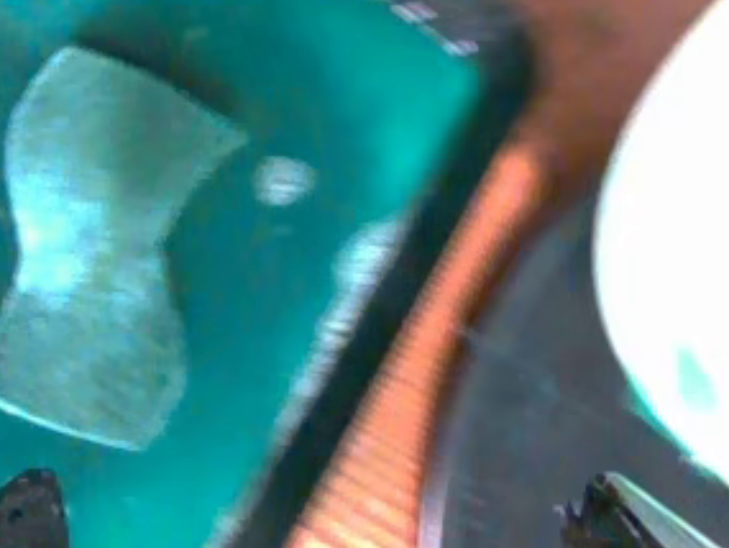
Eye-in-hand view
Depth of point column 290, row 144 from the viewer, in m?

0.307 m.

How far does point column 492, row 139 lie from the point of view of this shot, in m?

0.321 m.

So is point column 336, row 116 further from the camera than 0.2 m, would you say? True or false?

True.

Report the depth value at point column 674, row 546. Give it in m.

0.076 m.

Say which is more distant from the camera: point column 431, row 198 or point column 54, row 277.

Point column 431, row 198.

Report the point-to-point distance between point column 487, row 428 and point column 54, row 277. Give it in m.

0.175 m.

